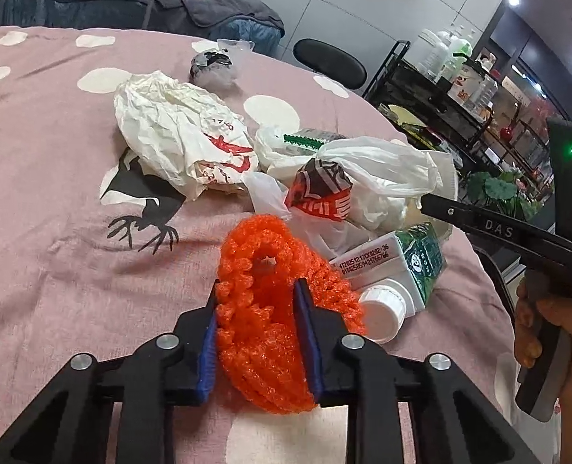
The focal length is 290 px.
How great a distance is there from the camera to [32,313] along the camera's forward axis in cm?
9.2

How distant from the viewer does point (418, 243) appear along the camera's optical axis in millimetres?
160

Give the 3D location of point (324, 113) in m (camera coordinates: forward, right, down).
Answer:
(0.359, 0.053, -0.154)

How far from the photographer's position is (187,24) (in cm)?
60.6

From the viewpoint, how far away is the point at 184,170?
0.514 feet

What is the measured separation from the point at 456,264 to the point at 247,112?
275 mm

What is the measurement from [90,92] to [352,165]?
0.266 m

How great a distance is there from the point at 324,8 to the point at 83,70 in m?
1.195

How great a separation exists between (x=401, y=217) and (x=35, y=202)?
23.7cm

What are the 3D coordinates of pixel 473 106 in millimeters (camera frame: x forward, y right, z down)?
(699, 587, -368)

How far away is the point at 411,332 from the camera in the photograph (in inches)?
7.03

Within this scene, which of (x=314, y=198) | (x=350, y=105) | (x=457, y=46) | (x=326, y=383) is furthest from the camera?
(x=457, y=46)

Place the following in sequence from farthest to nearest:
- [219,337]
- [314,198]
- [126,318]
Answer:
[314,198] → [126,318] → [219,337]

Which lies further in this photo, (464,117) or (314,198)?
(464,117)

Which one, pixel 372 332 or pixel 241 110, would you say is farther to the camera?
pixel 241 110

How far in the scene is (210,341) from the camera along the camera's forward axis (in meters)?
0.084

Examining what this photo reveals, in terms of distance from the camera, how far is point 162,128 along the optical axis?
0.165 m

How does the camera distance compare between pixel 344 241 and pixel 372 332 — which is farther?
pixel 344 241

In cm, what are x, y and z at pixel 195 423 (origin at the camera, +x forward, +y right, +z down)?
(9.7, -3.5, 7.9)

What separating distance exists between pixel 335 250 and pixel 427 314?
4.03 inches

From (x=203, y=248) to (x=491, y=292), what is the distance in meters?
0.290

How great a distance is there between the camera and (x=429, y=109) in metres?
0.744

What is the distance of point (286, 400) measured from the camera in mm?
95
